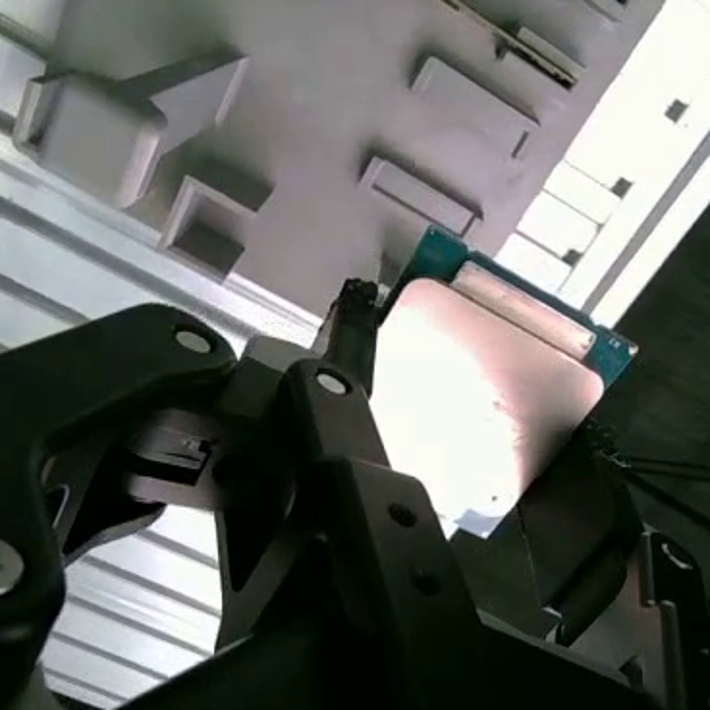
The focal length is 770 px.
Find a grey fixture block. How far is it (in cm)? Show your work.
Pixel: (442, 87)
Endpoints: (419, 72), (526, 141)
Apparent span = sqrt((526 - 419)^2 + (141 - 72)^2) = 127 px
Actual span ≈ 5.4 cm
Depth = focal length * actual span / apparent span = 770 * 5.4 / 127 = 32.7 cm
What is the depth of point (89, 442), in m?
0.087
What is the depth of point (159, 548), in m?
0.487
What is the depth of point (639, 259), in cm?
37.9
